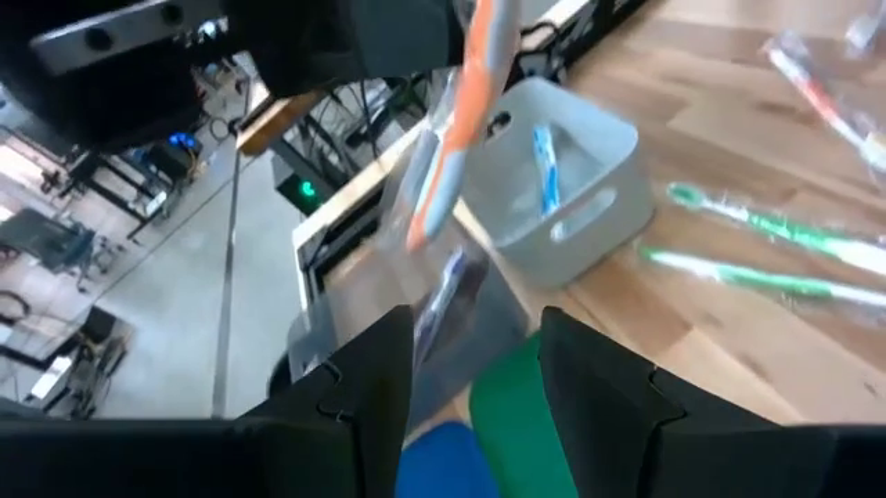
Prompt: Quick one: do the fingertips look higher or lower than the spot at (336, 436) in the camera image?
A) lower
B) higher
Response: B) higher

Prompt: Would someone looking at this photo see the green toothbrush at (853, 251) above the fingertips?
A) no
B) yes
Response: B) yes

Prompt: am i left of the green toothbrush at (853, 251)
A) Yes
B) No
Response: A) Yes

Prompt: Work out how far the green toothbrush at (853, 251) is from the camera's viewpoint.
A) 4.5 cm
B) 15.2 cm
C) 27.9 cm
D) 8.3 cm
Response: C) 27.9 cm

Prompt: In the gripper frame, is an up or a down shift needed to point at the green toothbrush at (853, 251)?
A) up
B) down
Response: B) down

